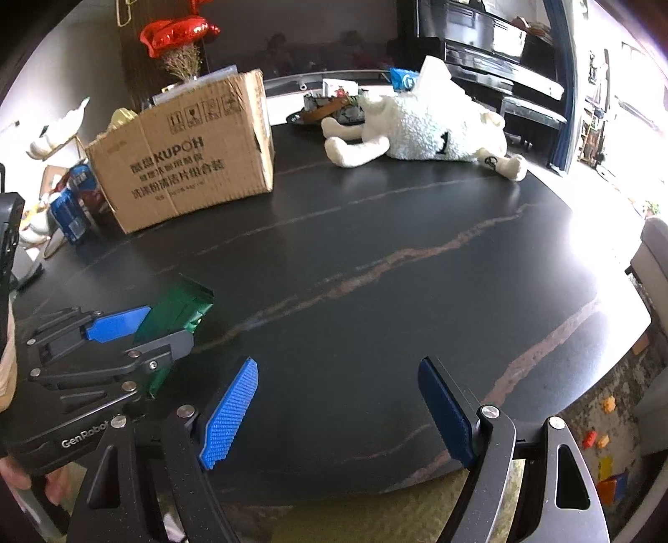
* **the white plush sheep at pixel column 425, row 129 camera depth:** 29.2 centimeters
* **pixel column 199, row 333 range from camera:** 17.8 centimeters
* **distant one of pixel column 423, row 487, pixel column 183, row 147:** Pixel column 183, row 147
* **pixel column 378, row 389 z-depth:** 14.8 centimeters
* **larger camera distance pixel column 272, row 473 or pixel column 155, row 399:** Pixel column 155, row 399
* **pixel column 186, row 163 camera distance:** 23.0 centimeters
